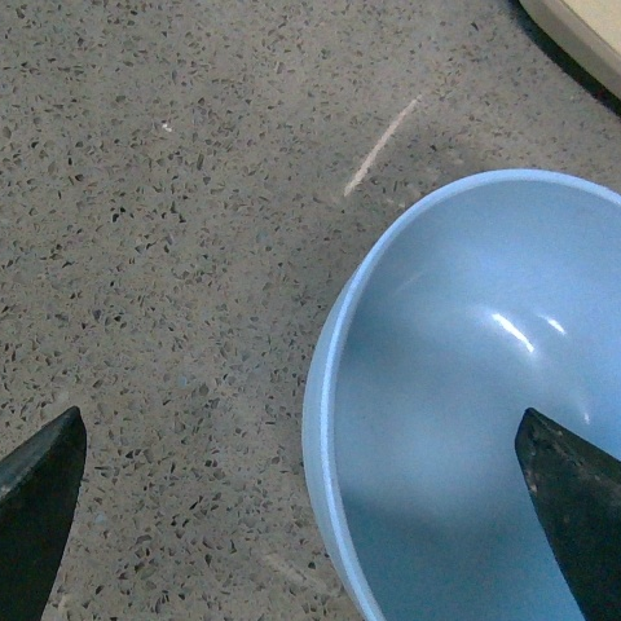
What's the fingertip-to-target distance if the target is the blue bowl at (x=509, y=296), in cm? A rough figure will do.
10 cm in a straight line.
